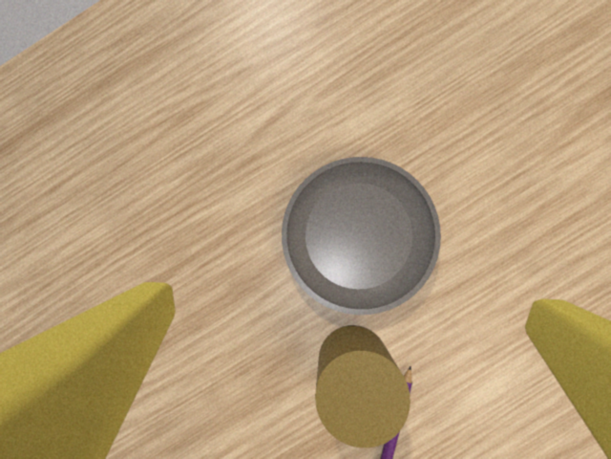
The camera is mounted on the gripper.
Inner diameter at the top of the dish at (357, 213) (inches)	4 inches
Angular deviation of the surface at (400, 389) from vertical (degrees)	90 deg
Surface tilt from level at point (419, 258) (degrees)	40 deg
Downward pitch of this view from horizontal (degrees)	85 deg
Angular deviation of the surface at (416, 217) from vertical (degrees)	54 deg
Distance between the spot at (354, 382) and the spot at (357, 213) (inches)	5 inches
